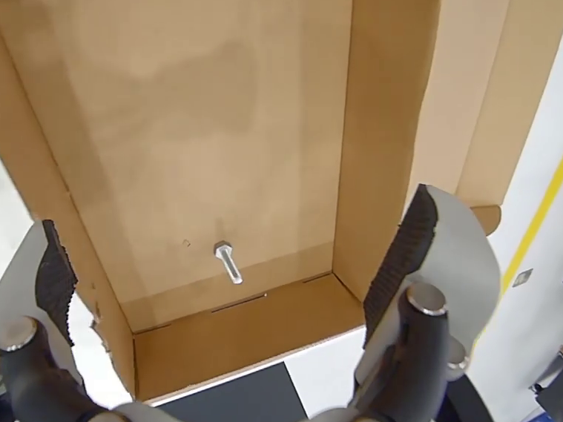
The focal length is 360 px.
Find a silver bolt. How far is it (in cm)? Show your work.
Location: (226, 261)
Edge pixels: (220, 242), (233, 283)
Apparent size = sqrt((233 - 220)^2 + (283 - 242)^2) = 43 px
Physical size: about 3.4 cm
Distance = focal length * physical size / apparent size = 360 * 3.4 / 43 = 28.5 cm
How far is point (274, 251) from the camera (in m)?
0.319
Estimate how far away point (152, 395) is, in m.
0.275
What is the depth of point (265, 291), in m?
0.344
